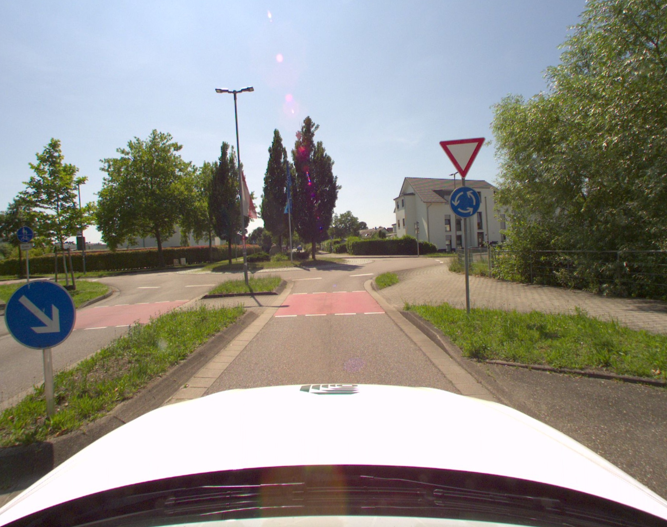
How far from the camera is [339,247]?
191 feet

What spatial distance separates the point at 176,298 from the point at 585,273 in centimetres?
1302

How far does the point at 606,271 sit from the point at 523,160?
3.86 meters

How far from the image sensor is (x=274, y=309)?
940cm

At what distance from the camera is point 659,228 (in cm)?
754

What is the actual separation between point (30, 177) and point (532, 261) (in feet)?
69.2

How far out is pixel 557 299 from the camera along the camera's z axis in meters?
8.03

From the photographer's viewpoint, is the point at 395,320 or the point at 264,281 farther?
the point at 264,281

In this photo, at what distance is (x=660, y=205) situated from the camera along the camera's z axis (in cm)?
725

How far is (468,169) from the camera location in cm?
681

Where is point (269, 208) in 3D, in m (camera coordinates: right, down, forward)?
(-6.26, -5.26, 33.94)

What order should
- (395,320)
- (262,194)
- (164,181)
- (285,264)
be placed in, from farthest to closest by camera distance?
(164,181) > (262,194) > (285,264) > (395,320)

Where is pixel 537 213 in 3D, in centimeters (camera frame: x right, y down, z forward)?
(611, -150, 1081)

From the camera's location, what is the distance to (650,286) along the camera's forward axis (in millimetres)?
7884

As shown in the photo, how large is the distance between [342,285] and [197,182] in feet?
115

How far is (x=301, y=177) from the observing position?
1094 inches

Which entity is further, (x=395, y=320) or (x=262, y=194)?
(x=262, y=194)

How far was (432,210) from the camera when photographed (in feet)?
156

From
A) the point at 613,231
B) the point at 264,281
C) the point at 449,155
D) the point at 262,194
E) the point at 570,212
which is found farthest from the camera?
the point at 262,194

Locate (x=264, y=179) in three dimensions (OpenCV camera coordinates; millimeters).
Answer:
(-6891, -8125, 34368)

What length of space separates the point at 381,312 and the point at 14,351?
7.38 metres

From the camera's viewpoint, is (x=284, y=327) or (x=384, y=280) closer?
(x=284, y=327)

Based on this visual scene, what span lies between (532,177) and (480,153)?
15.8 ft
